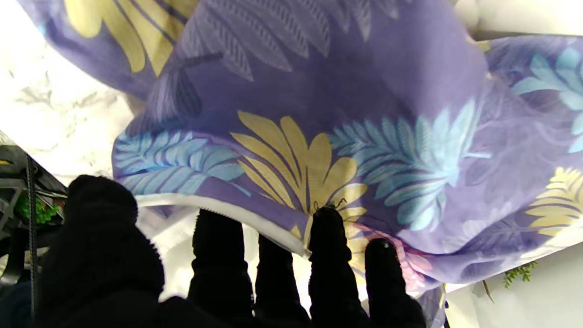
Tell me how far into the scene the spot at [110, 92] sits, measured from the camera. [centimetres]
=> 15.1
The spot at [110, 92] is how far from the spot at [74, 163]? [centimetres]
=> 8.9
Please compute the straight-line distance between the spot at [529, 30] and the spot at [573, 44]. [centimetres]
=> 2.0
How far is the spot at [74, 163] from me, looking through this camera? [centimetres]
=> 20.0
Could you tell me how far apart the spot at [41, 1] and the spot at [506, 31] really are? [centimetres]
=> 20.7
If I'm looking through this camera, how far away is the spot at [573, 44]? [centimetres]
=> 12.4
